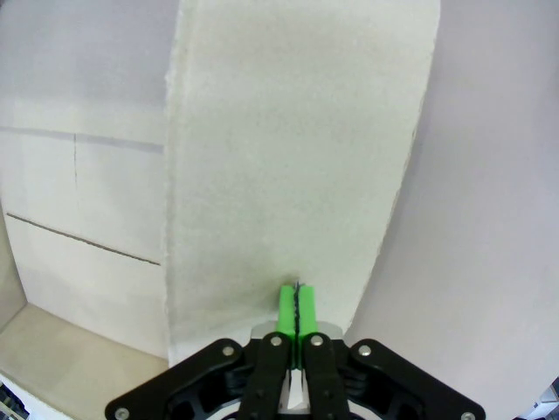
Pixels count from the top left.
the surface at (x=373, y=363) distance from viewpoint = 0.088 meters.
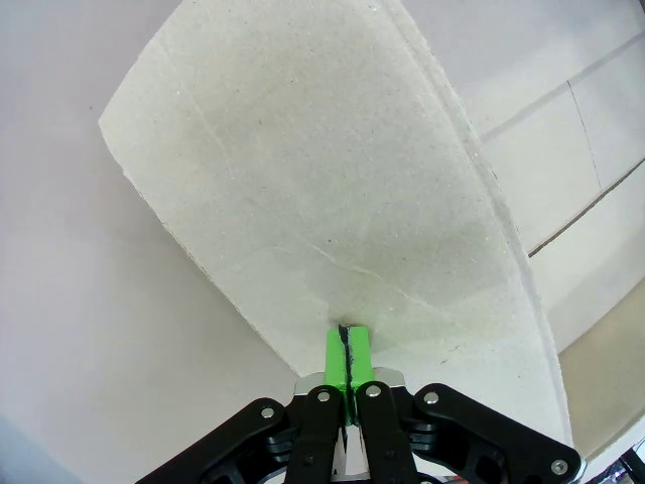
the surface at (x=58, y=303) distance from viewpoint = 0.215 meters.
